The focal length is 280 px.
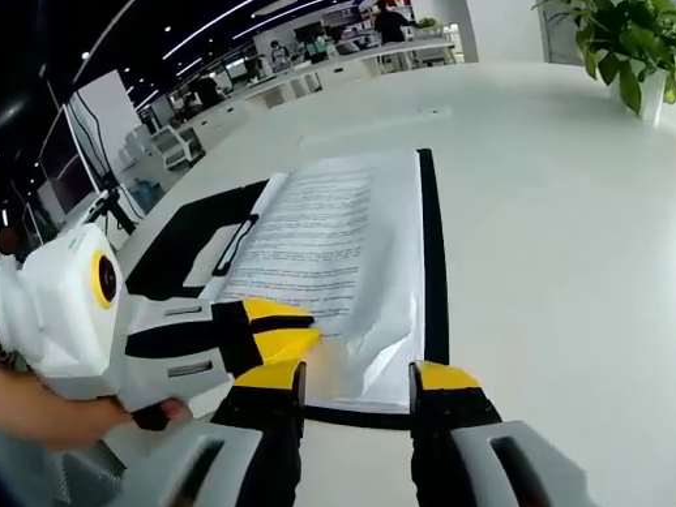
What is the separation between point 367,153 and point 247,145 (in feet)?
1.417

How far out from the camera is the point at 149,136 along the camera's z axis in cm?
275.1

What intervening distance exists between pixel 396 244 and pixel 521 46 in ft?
9.368

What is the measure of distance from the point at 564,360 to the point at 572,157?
26.4cm

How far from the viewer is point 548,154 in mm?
247

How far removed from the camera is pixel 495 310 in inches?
6.16

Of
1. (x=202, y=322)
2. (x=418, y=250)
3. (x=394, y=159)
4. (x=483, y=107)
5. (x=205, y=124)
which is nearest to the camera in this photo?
(x=202, y=322)

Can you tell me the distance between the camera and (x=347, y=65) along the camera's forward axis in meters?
1.910

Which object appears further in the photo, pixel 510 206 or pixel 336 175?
pixel 336 175

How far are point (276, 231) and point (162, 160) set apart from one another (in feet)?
11.255

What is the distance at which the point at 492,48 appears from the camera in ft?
5.551

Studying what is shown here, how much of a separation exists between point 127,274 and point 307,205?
380 mm

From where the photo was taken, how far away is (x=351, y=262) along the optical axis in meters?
0.217

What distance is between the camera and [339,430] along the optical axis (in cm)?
13.7

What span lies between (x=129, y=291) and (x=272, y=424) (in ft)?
1.390

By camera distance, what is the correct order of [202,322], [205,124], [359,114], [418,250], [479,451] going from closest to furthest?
[479,451], [202,322], [418,250], [359,114], [205,124]

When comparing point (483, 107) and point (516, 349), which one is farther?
point (483, 107)

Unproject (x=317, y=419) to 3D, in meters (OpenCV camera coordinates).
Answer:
(-0.013, 0.101, 0.147)

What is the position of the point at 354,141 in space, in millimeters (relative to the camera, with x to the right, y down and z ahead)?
(26, -186, 429)

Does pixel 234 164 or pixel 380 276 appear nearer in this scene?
pixel 380 276

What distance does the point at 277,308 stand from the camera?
18.3cm

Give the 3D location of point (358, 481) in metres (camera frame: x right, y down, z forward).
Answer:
(0.009, 0.125, 0.112)

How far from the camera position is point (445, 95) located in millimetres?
494
